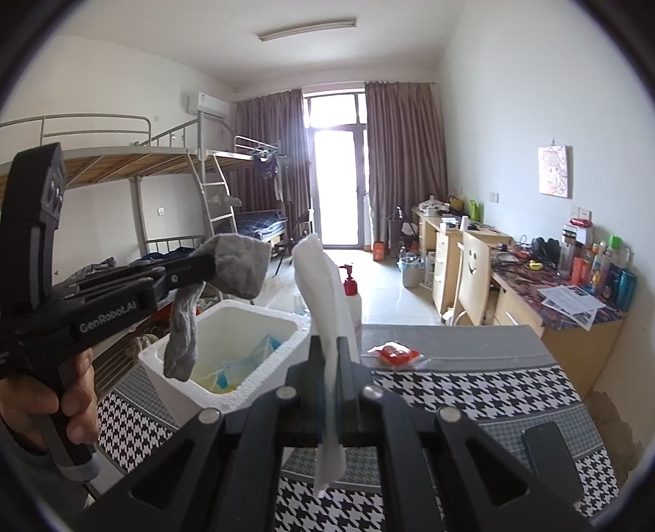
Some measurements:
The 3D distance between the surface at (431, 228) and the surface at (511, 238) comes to 3.3 feet.
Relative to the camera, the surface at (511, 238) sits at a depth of 5.0 feet.
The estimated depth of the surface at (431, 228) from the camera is 8.0 feet.
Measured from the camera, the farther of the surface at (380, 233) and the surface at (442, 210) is the surface at (380, 233).
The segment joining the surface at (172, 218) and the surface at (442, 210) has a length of 10.5 feet.
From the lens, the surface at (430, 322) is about 6.4 feet away.
